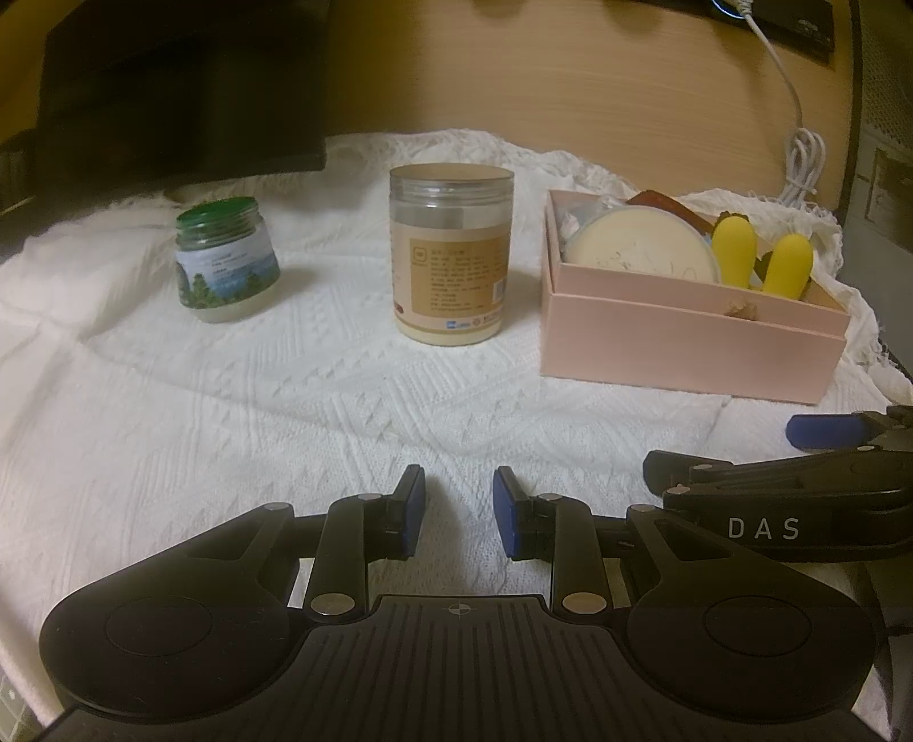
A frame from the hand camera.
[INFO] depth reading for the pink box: 0.198 m
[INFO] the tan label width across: 0.068 m
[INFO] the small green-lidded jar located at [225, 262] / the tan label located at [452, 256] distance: 0.168 m
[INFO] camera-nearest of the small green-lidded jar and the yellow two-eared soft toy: the yellow two-eared soft toy
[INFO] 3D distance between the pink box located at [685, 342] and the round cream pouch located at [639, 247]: 0.059 m
